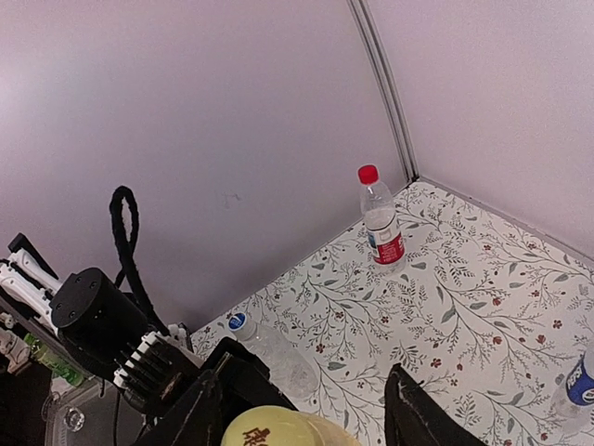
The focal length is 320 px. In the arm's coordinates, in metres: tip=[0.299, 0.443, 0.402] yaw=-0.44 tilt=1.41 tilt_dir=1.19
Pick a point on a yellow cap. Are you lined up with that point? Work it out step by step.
Yellow cap: at (279, 430)
Where the gripper would land if it went straight down: below the picture
Offset right in the picture ≈ -0.005 m
Offset up in the picture ≈ -0.018 m, after correcting for the viewing angle (in raw pixels, the point is above the landing spot)
Picture right, in the arm's axes = (cos(yaw), sin(yaw)) = (cos(-0.44), sin(-0.44)) = (0.905, -0.426)
Picture up, in the arm's axes = (-sin(yaw), cos(yaw)) = (0.426, 0.905)
Move = offset right × picture right + offset up × picture up = -0.005 × (0.905, -0.426) + (-0.018) × (0.426, 0.905) = (-0.012, -0.014) m
Goal = tip + move = (0.299, 0.443) + (-0.012, -0.014) = (0.287, 0.429) m
Length of the move = √((-0.012)² + (-0.014)²) = 0.018 m
Lined up (within 0.02 m)? 0.018 < 0.02, so yes
